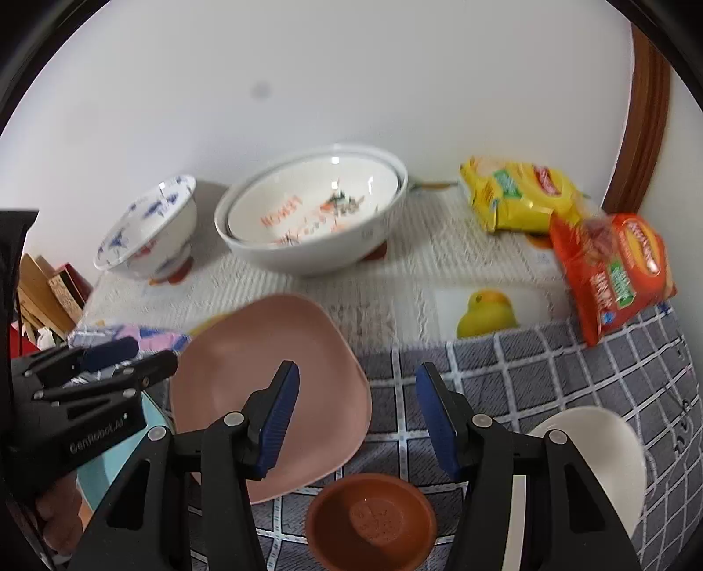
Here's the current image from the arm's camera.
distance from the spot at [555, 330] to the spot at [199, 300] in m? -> Estimated: 0.351 metres.
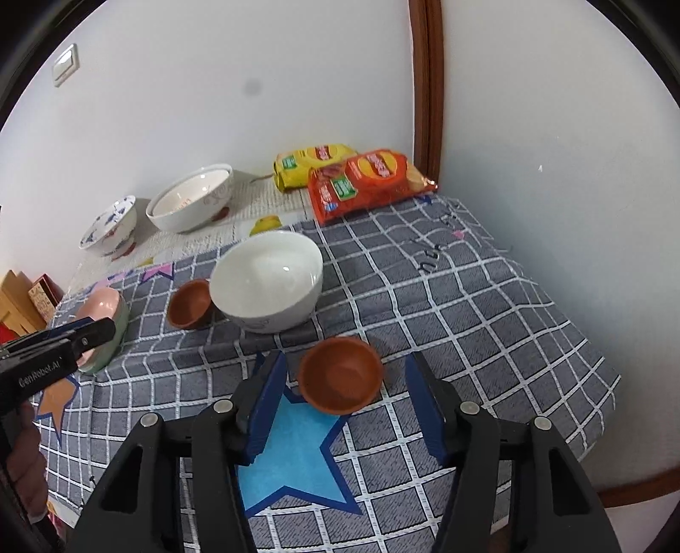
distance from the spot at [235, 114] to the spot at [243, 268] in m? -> Estimated: 0.392 metres.
